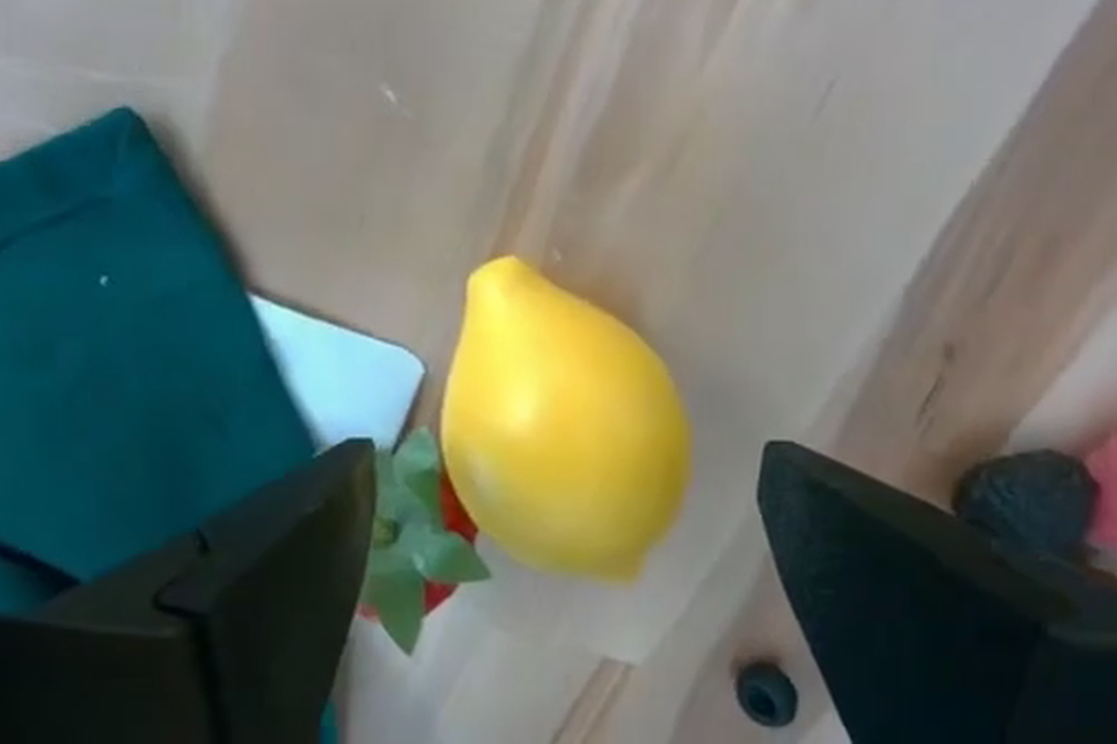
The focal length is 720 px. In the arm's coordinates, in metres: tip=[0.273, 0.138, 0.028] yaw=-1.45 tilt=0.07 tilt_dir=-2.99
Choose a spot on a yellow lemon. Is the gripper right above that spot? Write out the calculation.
Yellow lemon: pixel (566, 418)
Spot straight below the gripper: (580, 441)
Gap right in the image ≈ -0.002 m
Gap up in the image ≈ 0.004 m
Image right, in the arm's axes = (cos(yaw), sin(yaw)) = (cos(-1.45), sin(-1.45)) = (0.121, -0.993)
Image up, in the arm's axes = (-sin(yaw), cos(yaw)) = (0.993, 0.121)
Move = gap right × image right + gap up × image up = -0.002 × (0.121, -0.993) + 0.004 × (0.993, 0.121) = (0.004, 0.002) m
Target = tip + move = (0.273, 0.138) + (0.004, 0.002) = (0.277, 0.140) m
Distance to move = √(0.004² + 0.002²) = 0.004 m
Lined up (within 0.02 m)? 0.004 < 0.02, so yes
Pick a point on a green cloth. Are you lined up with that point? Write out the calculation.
Green cloth: pixel (18, 369)
Spot straight below the gripper: (580, 441)
Gap right in the image ≈ -0.109 m
Gap up in the image ≈ 0.002 m
Image right, in the arm's axes = (cos(yaw), sin(yaw)) = (cos(-1.45), sin(-1.45)) = (0.121, -0.993)
Image up, in the arm's axes = (-sin(yaw), cos(yaw)) = (0.993, 0.121)
Move = gap right × image right + gap up × image up = -0.109 × (0.121, -0.993) + 0.002 × (0.993, 0.121) = (-0.011, 0.108) m
Target = tip + move = (0.273, 0.138) + (-0.011, 0.108) = (0.262, 0.246) m
Distance to move = √((-0.011)² + 0.108²) = 0.109 m
Lined up (within 0.02 m)? 0.109 ≥ 0.02, so no
